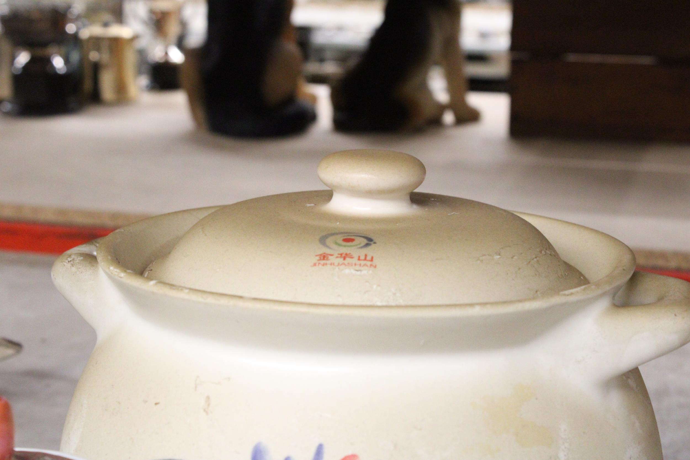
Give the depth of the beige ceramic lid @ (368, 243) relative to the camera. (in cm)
52.3
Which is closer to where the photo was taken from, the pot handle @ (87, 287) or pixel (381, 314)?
pixel (381, 314)
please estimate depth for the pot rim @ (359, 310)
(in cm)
47.2
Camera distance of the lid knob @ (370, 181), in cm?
54.0
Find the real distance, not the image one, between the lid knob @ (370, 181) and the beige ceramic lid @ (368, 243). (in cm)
3.2
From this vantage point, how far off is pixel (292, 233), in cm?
53.2
